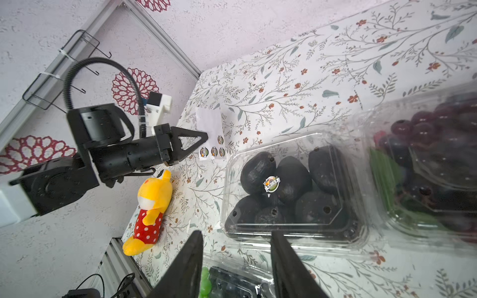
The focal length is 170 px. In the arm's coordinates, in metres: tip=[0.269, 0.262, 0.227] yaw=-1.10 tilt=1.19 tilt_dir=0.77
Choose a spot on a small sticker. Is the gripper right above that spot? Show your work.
Small sticker: at (272, 181)
Where the gripper would land: (329, 262)
Error right in the image ≈ -0.028 m
Error up in the image ≈ 0.086 m
Image right, in the arm's axes = (cos(yaw), sin(yaw)) = (cos(-1.10), sin(-1.10)) = (0.454, -0.891)
Image up, in the arm's axes = (-sin(yaw), cos(yaw)) = (0.891, 0.454)
Move = error right × image right + error up × image up = -0.028 × (0.454, -0.891) + 0.086 × (0.891, 0.454) = (0.064, 0.064) m
New position = tip + move = (0.269, 0.262) + (0.064, 0.064) = (0.333, 0.326) m
Distance to move = √(0.064² + 0.064²) = 0.091 m
Lined up (within 0.02 m)? 0.091 ≥ 0.02, so no
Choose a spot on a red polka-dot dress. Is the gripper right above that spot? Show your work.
Red polka-dot dress: at (146, 233)
Where the gripper would land: (329, 262)
Error right in the image ≈ -0.400 m
Error up in the image ≈ 0.065 m
Image right, in the arm's axes = (cos(yaw), sin(yaw)) = (cos(-1.10), sin(-1.10)) = (0.454, -0.891)
Image up, in the arm's axes = (-sin(yaw), cos(yaw)) = (0.891, 0.454)
Move = error right × image right + error up × image up = -0.400 × (0.454, -0.891) + 0.065 × (0.891, 0.454) = (-0.124, 0.386) m
New position = tip + move = (0.269, 0.262) + (-0.124, 0.386) = (0.145, 0.648) m
Distance to move = √((-0.124)² + 0.386²) = 0.405 m
Lined up (within 0.02 m)? 0.405 ≥ 0.02, so no
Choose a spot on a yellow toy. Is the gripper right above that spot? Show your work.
Yellow toy: at (154, 194)
Where the gripper would land: (329, 262)
Error right in the image ≈ -0.374 m
Error up in the image ≈ 0.150 m
Image right, in the arm's axes = (cos(yaw), sin(yaw)) = (cos(-1.10), sin(-1.10)) = (0.454, -0.891)
Image up, in the arm's axes = (-sin(yaw), cos(yaw)) = (0.891, 0.454)
Move = error right × image right + error up × image up = -0.374 × (0.454, -0.891) + 0.150 × (0.891, 0.454) = (-0.036, 0.401) m
New position = tip + move = (0.269, 0.262) + (-0.036, 0.401) = (0.233, 0.663) m
Distance to move = √((-0.036)² + 0.401²) = 0.403 m
Lined up (within 0.02 m)? 0.403 ≥ 0.02, so no
